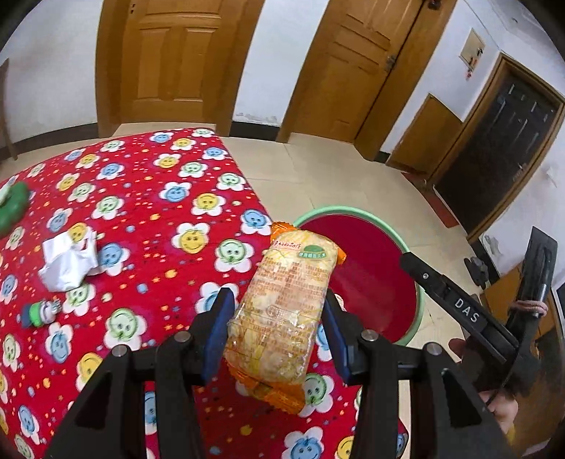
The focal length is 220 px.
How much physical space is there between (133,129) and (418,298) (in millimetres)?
1801

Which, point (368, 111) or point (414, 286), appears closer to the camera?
point (414, 286)

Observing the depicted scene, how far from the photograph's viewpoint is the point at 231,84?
115.2 cm

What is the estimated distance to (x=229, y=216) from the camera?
0.788 ft

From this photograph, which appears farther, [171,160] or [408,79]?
[408,79]

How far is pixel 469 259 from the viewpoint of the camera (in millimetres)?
1498

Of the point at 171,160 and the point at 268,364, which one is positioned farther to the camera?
the point at 171,160

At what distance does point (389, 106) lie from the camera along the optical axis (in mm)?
1583

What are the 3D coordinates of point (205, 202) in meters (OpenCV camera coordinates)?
(-0.088, -0.032, 0.245)

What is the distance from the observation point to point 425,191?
6.532 feet

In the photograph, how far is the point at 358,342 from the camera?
0.07 metres

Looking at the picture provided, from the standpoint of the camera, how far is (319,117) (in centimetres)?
174.7

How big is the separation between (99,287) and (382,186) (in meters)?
1.88

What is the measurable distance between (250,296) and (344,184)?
148.8cm

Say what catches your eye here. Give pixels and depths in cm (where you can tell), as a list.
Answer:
- orange snack packet [285,305]: 10.0 cm
- crumpled white paper [69,263]

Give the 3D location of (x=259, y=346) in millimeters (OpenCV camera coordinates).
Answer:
(-10, 51, 89)

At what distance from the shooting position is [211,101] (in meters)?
1.37

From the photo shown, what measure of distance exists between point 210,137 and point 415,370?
39.4cm
